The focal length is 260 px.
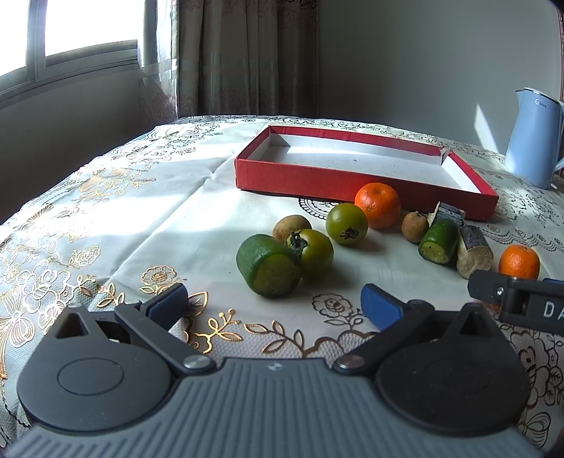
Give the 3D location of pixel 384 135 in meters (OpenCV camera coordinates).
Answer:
(0.252, -0.201, 0.542)

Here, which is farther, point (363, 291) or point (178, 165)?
point (178, 165)

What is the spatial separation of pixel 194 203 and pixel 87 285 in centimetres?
13.8

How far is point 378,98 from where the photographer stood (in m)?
1.093

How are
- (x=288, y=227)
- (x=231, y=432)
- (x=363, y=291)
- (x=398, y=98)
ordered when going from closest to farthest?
(x=231, y=432), (x=363, y=291), (x=288, y=227), (x=398, y=98)

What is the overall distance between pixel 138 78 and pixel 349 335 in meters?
0.903

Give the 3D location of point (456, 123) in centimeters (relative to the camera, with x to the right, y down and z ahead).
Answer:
(80.7, -44.4, 90.1)

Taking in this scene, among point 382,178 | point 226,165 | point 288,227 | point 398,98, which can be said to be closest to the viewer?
point 288,227

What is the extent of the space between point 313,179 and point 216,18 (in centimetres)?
72.4

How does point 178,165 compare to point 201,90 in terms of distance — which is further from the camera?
point 201,90

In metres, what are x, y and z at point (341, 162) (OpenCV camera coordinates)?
(0.094, -0.085, 0.359)

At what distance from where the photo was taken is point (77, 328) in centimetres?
7.2

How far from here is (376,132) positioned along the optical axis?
553mm

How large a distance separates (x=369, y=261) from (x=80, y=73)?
90.2 cm

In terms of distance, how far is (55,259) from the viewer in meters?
0.175

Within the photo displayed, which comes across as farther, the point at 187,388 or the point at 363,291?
the point at 363,291

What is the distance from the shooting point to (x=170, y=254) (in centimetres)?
19.3

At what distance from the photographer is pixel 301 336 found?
130 millimetres

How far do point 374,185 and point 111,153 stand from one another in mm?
470

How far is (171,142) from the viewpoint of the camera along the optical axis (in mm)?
467

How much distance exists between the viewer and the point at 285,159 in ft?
1.206

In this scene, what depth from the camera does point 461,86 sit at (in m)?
0.808

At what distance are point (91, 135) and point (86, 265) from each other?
2.343 ft
